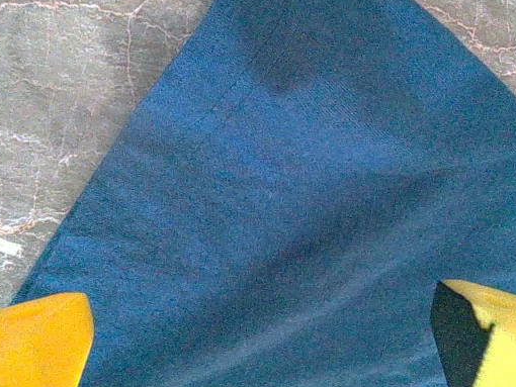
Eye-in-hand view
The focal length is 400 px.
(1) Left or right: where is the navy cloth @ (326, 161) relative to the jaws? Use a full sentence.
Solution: Measured against the claw, the navy cloth @ (326, 161) lies right.
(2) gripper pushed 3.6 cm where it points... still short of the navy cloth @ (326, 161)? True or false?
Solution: true
